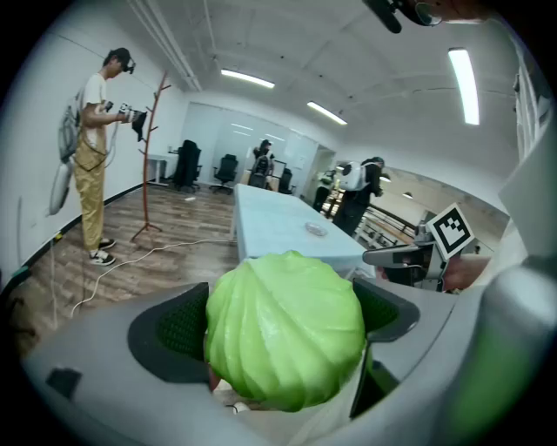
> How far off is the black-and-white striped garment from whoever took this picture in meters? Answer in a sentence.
This photo doesn't show any black-and-white striped garment.
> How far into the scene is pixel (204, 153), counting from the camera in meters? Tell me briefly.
Roughly 3.14 metres.
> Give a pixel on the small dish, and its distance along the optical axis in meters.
(315, 231), 0.86 metres
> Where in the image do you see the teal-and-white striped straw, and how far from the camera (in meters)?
This photo doesn't show any teal-and-white striped straw.
